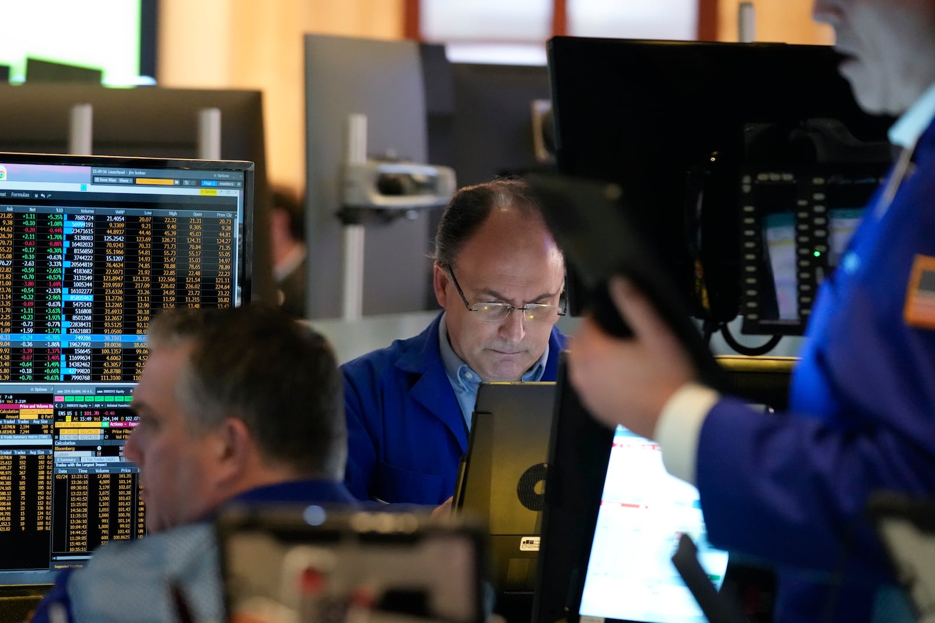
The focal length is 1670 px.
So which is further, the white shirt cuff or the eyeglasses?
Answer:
eyeglasses
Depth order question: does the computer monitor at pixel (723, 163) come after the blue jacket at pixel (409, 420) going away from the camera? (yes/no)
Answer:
No.
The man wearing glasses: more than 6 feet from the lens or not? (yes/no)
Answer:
Yes.
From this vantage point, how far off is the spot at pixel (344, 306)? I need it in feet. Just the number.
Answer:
9.5
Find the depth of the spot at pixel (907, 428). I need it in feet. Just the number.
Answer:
4.3
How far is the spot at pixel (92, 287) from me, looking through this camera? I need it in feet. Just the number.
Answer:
6.3
